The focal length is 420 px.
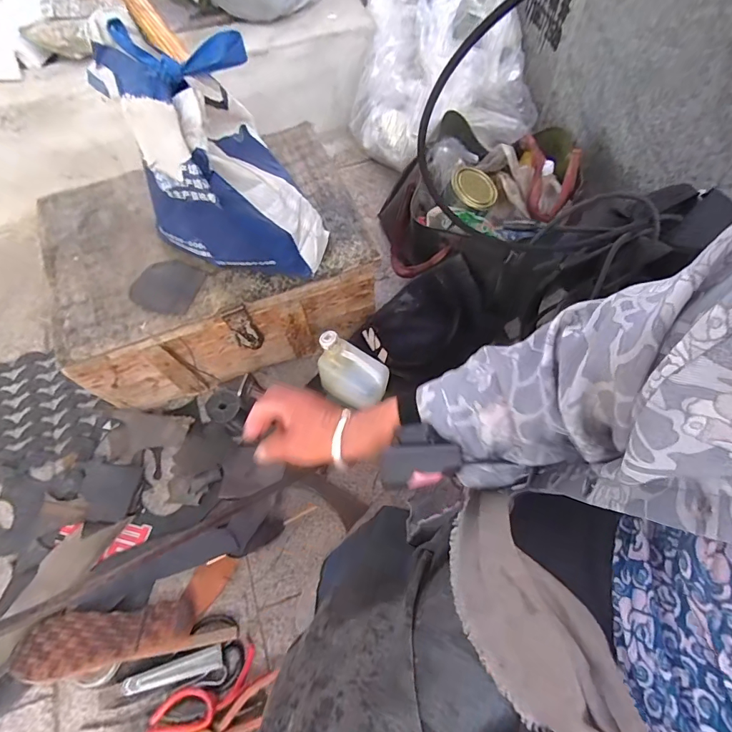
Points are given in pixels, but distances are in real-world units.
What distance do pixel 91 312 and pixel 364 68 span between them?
0.725 m

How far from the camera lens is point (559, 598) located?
27.8cm

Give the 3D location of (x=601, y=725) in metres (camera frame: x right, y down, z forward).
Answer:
(0.141, 0.215, 0.244)

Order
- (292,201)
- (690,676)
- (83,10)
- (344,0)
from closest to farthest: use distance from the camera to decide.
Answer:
(690,676) → (292,201) → (83,10) → (344,0)

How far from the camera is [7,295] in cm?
89.2

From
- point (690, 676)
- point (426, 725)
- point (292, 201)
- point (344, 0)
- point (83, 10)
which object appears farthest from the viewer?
point (344, 0)

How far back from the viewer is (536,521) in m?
0.353

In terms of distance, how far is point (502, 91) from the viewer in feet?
2.680

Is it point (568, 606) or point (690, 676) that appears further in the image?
point (568, 606)

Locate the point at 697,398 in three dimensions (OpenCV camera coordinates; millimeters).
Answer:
(145, 14, 177)

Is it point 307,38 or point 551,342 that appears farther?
point 307,38

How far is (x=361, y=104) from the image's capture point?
0.909m

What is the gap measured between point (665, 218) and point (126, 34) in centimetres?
56.5

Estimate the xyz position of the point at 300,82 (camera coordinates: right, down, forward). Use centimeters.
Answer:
(-13.5, -59.5, 88.6)

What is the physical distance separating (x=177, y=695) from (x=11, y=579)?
0.324 m

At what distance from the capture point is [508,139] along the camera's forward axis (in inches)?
33.21

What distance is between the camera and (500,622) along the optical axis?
276mm

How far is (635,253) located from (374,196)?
0.716 metres

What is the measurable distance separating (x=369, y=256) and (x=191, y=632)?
0.616 meters

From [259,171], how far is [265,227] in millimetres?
76

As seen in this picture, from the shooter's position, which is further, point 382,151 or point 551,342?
point 382,151

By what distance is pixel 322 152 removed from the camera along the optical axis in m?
0.751

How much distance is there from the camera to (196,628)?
0.621m
